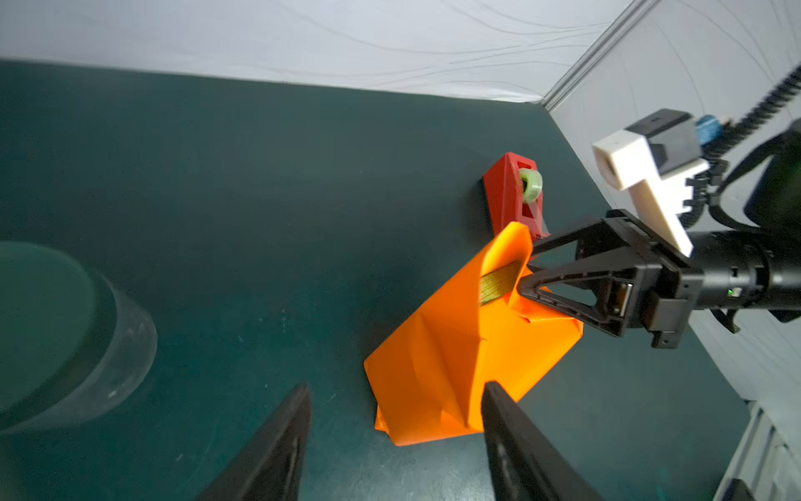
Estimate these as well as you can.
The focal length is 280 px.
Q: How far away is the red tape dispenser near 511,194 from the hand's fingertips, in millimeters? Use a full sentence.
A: The straight-line distance between the gripper tips and the red tape dispenser near 511,194 is 387 mm.
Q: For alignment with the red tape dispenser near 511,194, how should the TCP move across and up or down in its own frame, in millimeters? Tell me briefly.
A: You'd move 172 mm to the right and 39 mm down.
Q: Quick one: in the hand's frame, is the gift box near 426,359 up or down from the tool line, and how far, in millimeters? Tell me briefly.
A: You'd move 58 mm down.
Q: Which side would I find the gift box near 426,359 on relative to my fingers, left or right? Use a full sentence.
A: To bring the tool in line with the gift box near 426,359, nudge it right.
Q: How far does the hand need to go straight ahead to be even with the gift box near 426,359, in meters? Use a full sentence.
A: Projected onto the approach axis, the distance from the fingertips to the gift box near 426,359 comes to 0.071 m.
